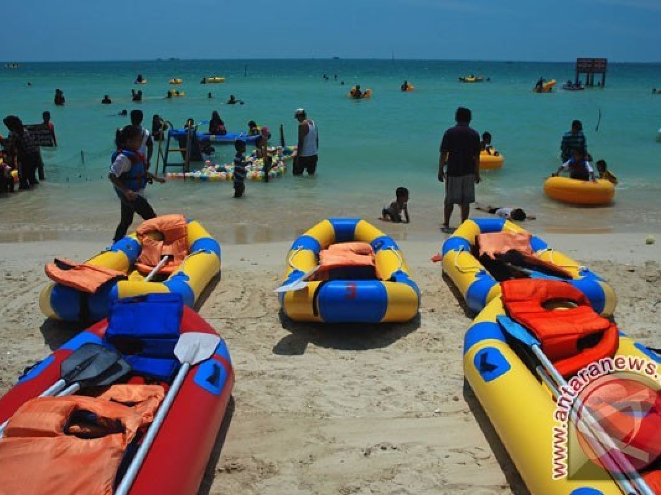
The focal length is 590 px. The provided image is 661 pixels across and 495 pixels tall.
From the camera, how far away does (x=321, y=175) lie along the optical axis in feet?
38.8

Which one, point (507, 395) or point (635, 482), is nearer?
point (635, 482)

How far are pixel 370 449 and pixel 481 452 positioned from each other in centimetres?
57

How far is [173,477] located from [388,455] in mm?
1144

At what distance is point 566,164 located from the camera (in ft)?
30.7

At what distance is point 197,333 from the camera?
11.3ft

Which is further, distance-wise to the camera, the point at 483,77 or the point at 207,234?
the point at 483,77

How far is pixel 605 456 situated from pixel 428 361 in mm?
1680

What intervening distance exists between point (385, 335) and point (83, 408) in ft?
7.64

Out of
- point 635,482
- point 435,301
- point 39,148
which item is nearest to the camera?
point 635,482

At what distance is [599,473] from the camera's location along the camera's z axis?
233 centimetres

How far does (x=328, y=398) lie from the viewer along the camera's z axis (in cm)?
356

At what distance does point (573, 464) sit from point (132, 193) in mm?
4336

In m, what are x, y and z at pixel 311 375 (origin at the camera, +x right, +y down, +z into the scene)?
(-0.12, 0.83, 3.82)

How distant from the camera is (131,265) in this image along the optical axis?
5.21 meters

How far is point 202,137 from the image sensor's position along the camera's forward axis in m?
13.5

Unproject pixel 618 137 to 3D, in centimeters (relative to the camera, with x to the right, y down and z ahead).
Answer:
(889, -339, 1833)

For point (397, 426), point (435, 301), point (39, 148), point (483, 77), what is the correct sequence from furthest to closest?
point (483, 77), point (39, 148), point (435, 301), point (397, 426)

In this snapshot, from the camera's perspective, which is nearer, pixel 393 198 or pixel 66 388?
pixel 66 388

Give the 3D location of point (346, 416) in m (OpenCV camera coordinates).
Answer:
(0.09, 0.97, 3.38)

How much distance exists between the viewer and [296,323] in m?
4.58

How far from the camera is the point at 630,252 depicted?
6.33m

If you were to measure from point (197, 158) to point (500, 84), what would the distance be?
1743 inches
